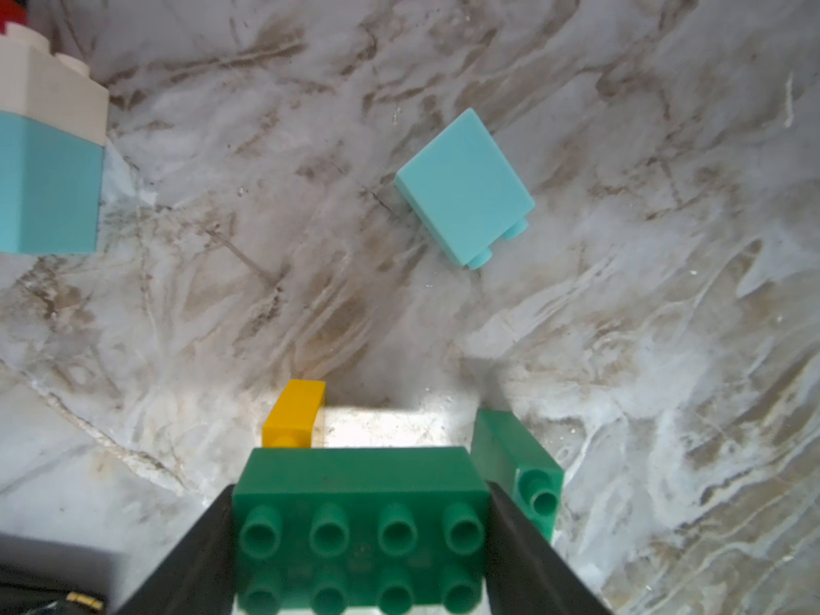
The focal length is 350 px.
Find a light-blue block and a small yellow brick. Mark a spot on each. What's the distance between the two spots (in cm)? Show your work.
Light-blue block: at (464, 181), depth ~ 11.7 cm
Small yellow brick: at (295, 412), depth ~ 11.6 cm
Difference in the image plane ~ 9.3 cm
Depth difference = 11.7 - 11.6 = 0.1 cm
Total distance = sqrt(difference in the image plane**2 + depth difference**2) = sqrt(9.3**2 + 0.1**2) = 9.3 cm
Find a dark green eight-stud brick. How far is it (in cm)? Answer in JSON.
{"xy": [357, 468], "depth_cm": 8.5}
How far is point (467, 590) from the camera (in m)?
0.08
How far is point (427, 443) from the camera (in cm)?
14.7
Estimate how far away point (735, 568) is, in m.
0.15
